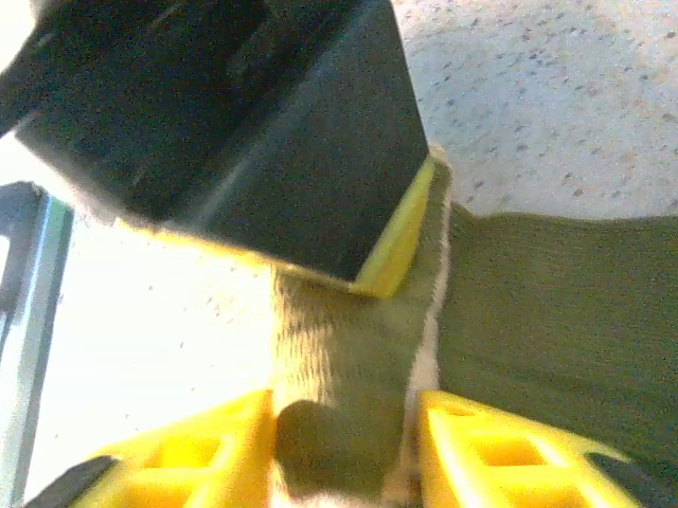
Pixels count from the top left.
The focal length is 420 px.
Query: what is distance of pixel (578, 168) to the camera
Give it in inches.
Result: 5.0
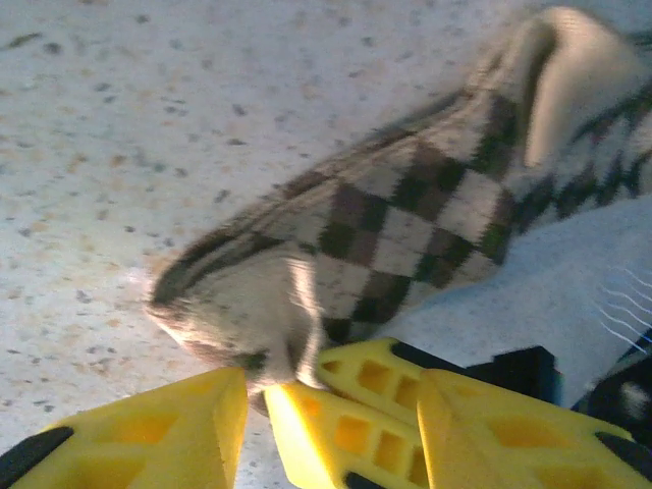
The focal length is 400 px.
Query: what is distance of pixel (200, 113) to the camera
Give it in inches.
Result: 3.5
